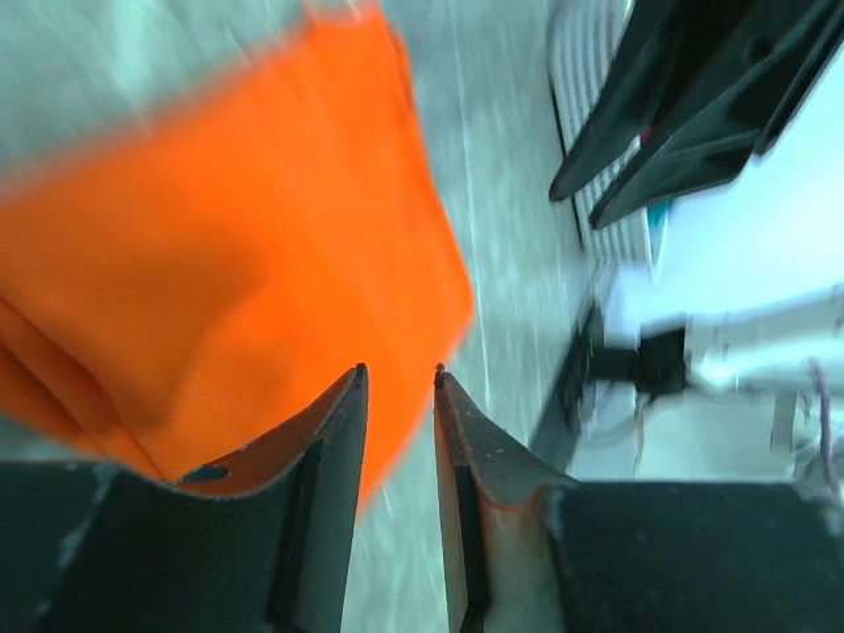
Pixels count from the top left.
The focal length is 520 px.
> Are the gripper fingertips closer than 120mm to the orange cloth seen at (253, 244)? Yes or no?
yes
